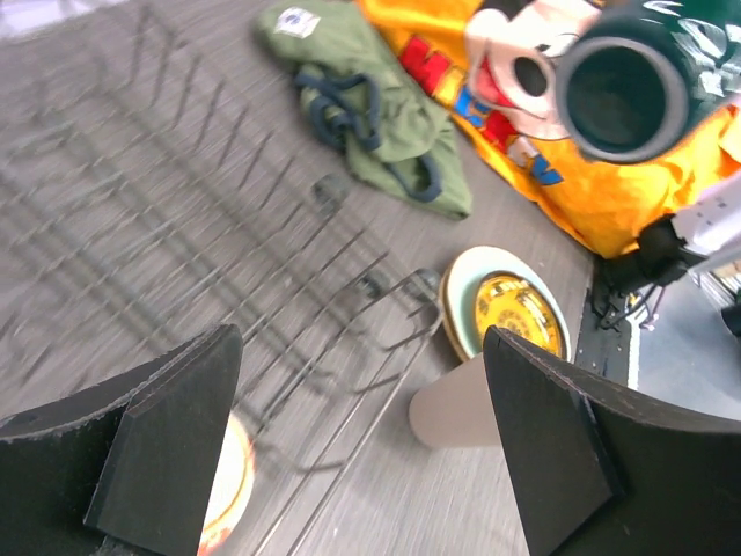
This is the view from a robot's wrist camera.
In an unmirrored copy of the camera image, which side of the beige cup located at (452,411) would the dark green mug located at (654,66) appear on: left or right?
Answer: Right
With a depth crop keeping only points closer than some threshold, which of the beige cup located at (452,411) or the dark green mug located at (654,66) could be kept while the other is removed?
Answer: The dark green mug
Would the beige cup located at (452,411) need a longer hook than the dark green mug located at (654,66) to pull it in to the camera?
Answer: Yes
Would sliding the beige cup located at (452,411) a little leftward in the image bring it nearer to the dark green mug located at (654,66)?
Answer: No
